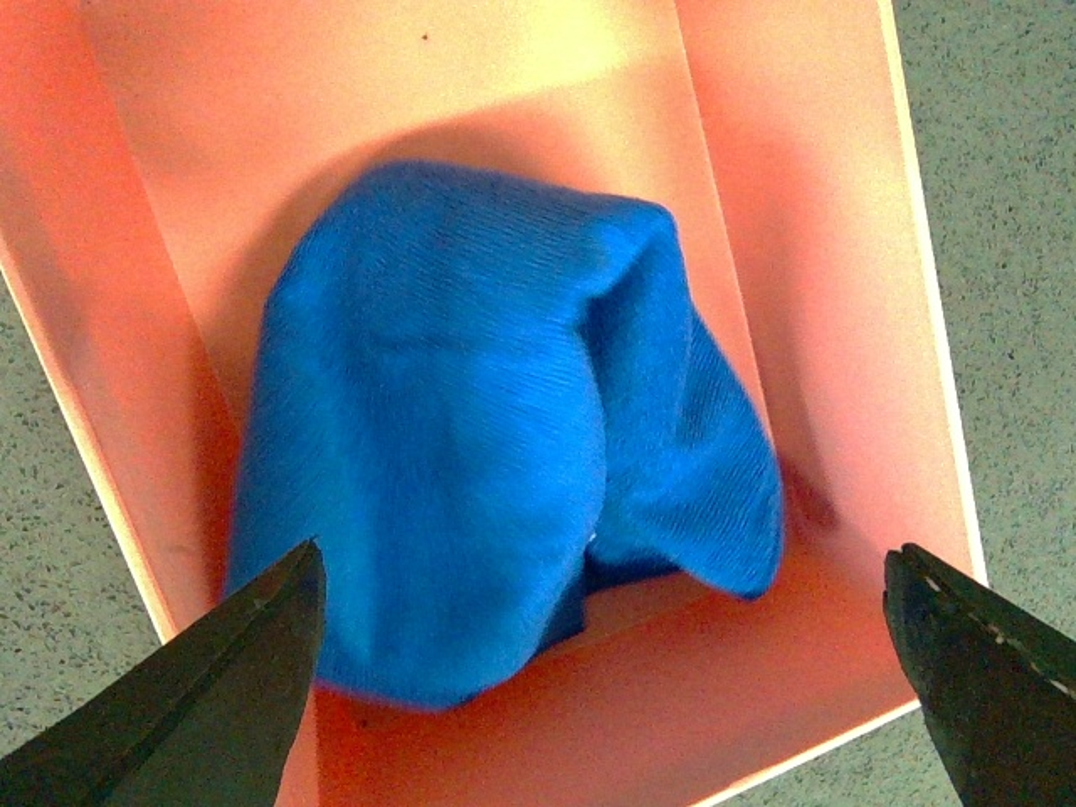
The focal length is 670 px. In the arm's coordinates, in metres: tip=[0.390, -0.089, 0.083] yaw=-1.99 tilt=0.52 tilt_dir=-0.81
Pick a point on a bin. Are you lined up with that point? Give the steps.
Bin: at (807, 337)
Spot straight below the gripper: (491, 470)
Offset right in the image ~ 0.123 m
Offset up in the image ~ 0.044 m
Image right, in the arm's axes = (cos(yaw), sin(yaw)) = (cos(-1.99), sin(-1.99)) = (-0.407, -0.913)
Image up, in the arm's axes = (-sin(yaw), cos(yaw)) = (0.913, -0.407)
Move = offset right * image right + offset up * image up = 0.123 * (-0.407, -0.913) + 0.044 * (0.913, -0.407) = (-0.010, -0.130) m
Goal = tip + move = (0.390, -0.089) + (-0.010, -0.130) = (0.380, -0.219) m
Distance to move = sqrt((-0.010)**2 + (-0.130)**2) = 0.130 m
Lined up (within 0.02 m)? 0.130 >= 0.02, so no
